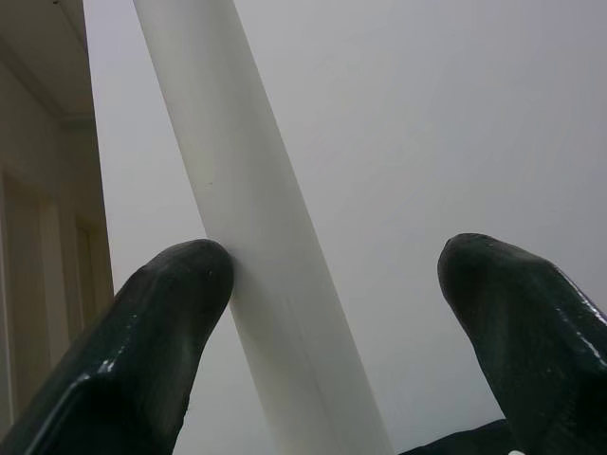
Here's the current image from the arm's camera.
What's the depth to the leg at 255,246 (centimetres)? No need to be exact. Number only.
10

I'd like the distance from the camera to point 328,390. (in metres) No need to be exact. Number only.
0.10

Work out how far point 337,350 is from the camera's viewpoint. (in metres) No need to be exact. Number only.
0.10

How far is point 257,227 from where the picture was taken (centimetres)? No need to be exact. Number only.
10

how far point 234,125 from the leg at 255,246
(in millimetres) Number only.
32

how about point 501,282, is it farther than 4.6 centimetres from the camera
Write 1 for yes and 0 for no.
1

